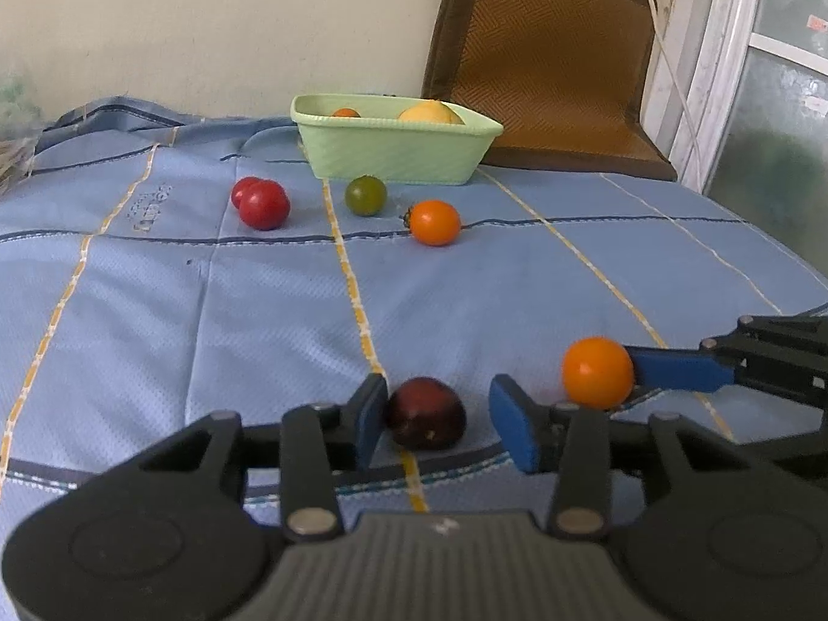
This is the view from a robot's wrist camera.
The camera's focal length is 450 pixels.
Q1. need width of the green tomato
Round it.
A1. Approx. 0.03m

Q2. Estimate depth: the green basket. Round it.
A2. Approx. 0.32m

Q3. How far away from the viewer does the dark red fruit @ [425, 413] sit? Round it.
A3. Approx. 0.14m

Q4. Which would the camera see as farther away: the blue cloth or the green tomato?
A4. The green tomato

